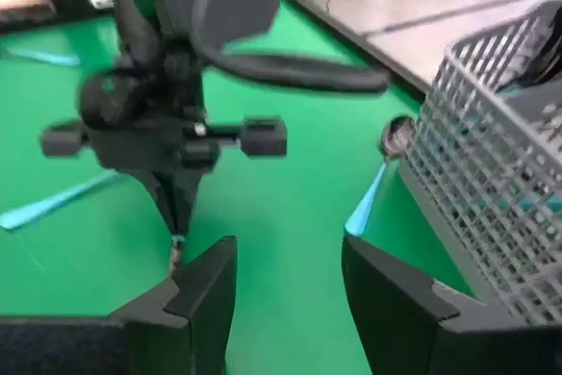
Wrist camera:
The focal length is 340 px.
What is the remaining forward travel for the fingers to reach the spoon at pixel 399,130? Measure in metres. Measured along the approach axis, the fingertips are short of the spoon at pixel 399,130 by 0.274 m.
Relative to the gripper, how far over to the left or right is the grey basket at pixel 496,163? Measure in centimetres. The TCP must translate sideways to align with the grey basket at pixel 496,163, by 15.1 cm right.
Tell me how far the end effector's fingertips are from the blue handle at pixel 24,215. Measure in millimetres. The Euclidean distance from the gripper fingertips to the blue handle at pixel 24,215 is 310 mm.
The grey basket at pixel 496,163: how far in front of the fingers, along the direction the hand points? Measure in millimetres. Measured along the approach axis, the fingertips are short of the grey basket at pixel 496,163 by 123 mm.
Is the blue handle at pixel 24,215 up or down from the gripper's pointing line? To aim directly at the blue handle at pixel 24,215, the end effector must shift, in its own frame, down.
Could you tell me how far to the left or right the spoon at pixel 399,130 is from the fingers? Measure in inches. The sideways correction needed to align the end effector with the spoon at pixel 399,130 is 5.6 in right.
